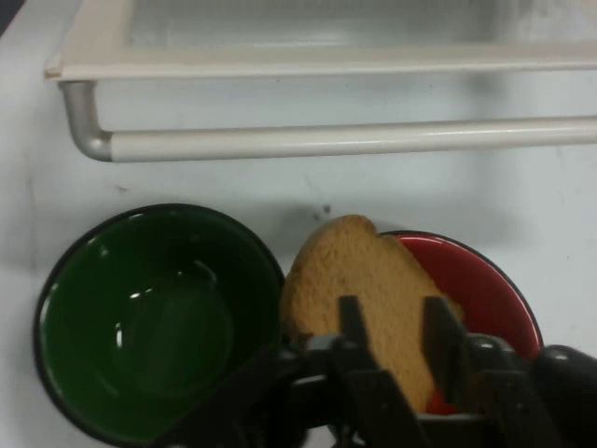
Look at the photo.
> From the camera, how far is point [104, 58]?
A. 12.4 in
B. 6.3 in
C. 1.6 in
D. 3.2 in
A
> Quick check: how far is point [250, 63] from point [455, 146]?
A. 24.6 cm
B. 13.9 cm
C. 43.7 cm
B
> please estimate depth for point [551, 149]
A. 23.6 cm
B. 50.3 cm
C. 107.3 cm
B
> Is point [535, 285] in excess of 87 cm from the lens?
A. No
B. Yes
A
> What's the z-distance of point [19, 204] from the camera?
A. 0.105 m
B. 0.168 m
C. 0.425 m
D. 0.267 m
C
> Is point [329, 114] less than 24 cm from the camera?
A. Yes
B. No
B
